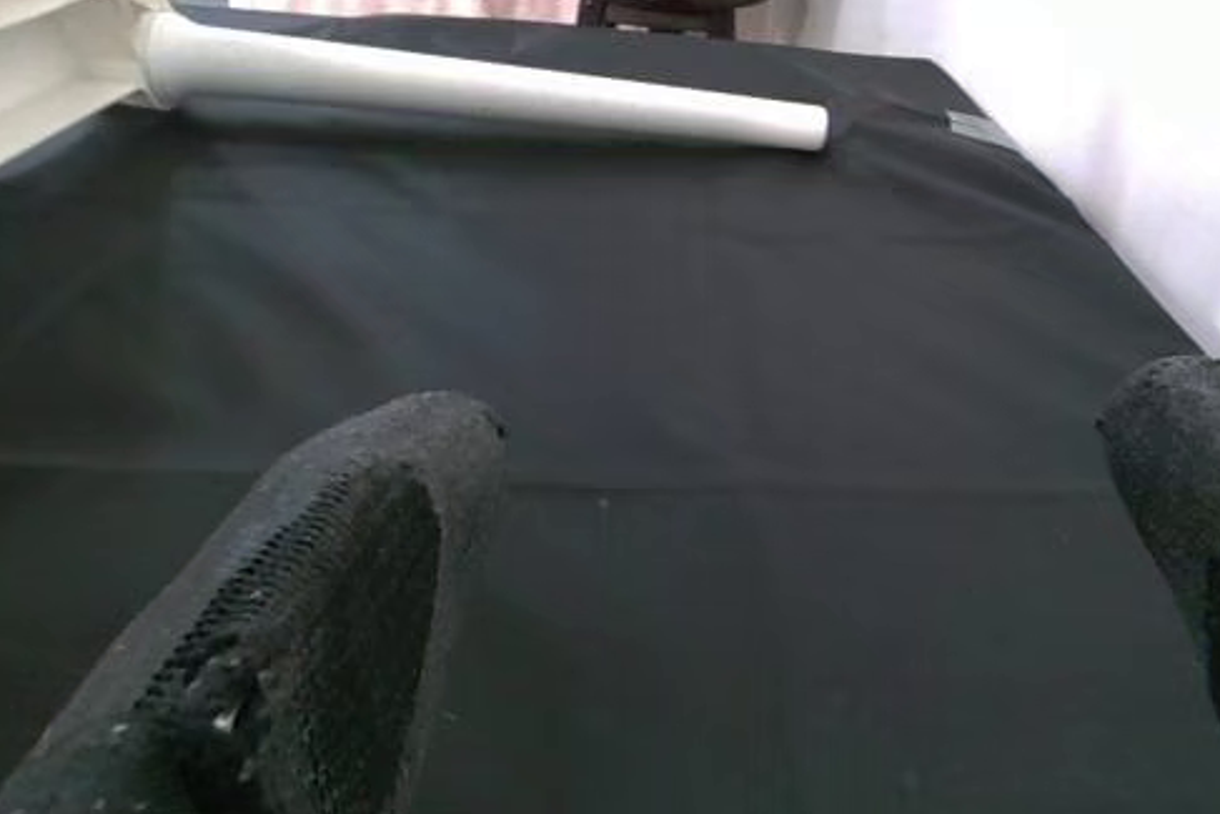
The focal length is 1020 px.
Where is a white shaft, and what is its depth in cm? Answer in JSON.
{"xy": [194, 58], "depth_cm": 58.4}
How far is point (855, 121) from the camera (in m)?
0.726
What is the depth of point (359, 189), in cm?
53.7
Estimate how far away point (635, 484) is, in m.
0.348
